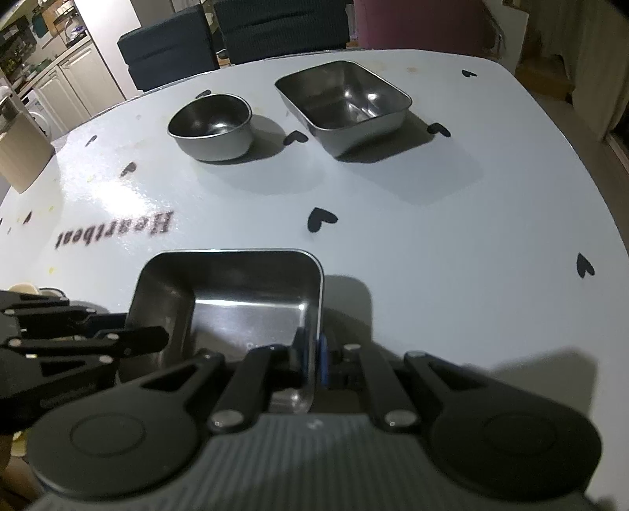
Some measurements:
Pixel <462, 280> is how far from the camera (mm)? 190 mm
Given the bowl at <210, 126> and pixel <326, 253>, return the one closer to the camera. Pixel <326, 253>
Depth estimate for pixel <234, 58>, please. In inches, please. 26.6 in
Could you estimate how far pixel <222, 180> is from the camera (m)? 0.260 m
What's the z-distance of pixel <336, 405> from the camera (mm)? 157 mm
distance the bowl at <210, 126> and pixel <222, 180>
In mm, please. 88 mm
